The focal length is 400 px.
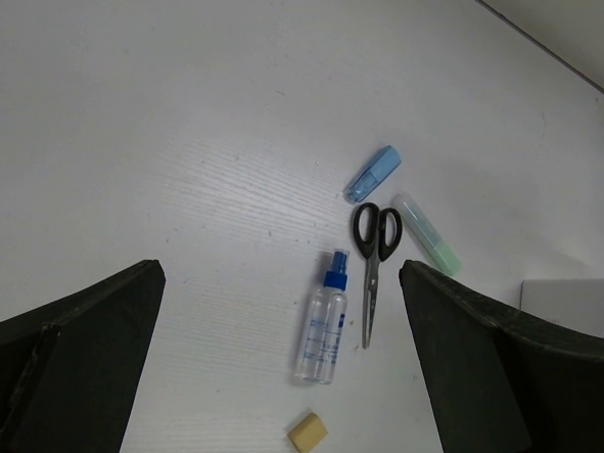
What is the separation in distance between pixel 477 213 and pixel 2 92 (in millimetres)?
526

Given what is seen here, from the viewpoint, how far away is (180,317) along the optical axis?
0.343 meters

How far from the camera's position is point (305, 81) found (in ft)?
1.402

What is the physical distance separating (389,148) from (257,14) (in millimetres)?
201

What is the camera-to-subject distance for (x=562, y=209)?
0.628 meters

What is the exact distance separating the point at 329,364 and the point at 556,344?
1.064ft

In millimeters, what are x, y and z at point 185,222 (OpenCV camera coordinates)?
(-103, -4, 353)

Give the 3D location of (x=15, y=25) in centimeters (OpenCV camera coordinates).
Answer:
(-22.5, -15.8, 30.7)

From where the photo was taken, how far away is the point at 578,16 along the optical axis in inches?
24.12

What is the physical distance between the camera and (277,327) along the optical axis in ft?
1.259

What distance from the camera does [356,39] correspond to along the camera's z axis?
0.467 metres

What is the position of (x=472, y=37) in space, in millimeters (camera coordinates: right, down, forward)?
(244, -271, 569)

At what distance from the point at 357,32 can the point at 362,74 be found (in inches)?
2.04

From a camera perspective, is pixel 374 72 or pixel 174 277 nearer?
pixel 174 277

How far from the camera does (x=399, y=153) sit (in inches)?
18.20

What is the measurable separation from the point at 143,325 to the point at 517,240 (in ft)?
1.850

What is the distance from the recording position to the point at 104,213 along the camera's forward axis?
1.061 ft

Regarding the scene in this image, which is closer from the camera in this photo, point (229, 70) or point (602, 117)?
point (229, 70)

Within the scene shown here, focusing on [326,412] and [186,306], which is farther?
[326,412]

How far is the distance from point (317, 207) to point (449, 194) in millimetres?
197

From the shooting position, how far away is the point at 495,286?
53.5cm

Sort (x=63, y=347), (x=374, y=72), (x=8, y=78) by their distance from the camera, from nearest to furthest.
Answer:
(x=63, y=347) → (x=8, y=78) → (x=374, y=72)

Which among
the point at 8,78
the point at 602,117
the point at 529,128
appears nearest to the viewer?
the point at 8,78
